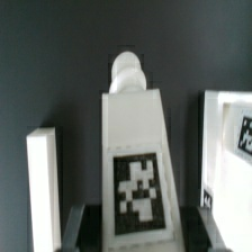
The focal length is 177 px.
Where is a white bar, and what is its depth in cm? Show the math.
Pixel: (42, 186)
Opposite edges: (30, 190), (58, 189)
Size in the image = √((58 - 30)² + (190 - 189)²) = 28 px
True size ≈ 3.1 cm
Depth = focal length · true size / size in the image = 177 · 3.1 / 28 = 19.6 cm
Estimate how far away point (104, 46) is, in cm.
21.9
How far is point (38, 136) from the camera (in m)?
0.189
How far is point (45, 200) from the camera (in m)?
0.199
